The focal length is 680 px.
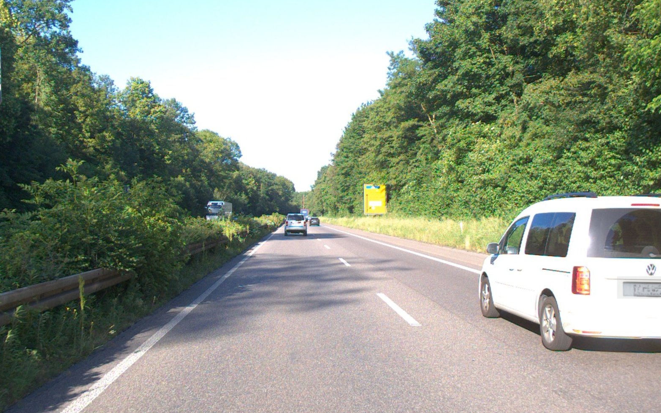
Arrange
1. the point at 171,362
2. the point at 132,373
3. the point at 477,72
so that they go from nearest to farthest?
the point at 132,373 < the point at 171,362 < the point at 477,72

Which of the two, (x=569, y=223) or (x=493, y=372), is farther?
(x=569, y=223)

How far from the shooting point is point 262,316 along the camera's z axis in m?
10.4

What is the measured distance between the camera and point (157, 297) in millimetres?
11865

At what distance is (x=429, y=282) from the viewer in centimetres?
1642

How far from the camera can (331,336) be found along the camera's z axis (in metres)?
8.89

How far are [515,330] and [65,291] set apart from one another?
5993 millimetres

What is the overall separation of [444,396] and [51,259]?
4.73m

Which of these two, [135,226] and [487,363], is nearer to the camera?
[487,363]

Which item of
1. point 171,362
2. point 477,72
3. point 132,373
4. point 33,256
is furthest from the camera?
point 477,72

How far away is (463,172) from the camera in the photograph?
159 feet

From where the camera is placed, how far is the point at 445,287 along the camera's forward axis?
15.3 metres

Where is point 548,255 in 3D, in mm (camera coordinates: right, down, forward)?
(2610, 561, 8222)

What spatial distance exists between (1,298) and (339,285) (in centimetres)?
991

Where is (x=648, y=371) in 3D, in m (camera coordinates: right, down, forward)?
(3.26, 1.62, 7.05)

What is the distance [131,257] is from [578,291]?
247 inches

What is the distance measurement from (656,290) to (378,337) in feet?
11.2

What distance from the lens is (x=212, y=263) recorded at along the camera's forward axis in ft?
67.1

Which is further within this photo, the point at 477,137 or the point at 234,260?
the point at 477,137

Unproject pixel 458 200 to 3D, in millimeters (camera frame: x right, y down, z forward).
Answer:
(9432, -417, 50609)

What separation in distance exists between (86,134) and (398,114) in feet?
119

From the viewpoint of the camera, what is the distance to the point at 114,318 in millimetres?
9095

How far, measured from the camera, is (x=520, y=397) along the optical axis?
5964 millimetres
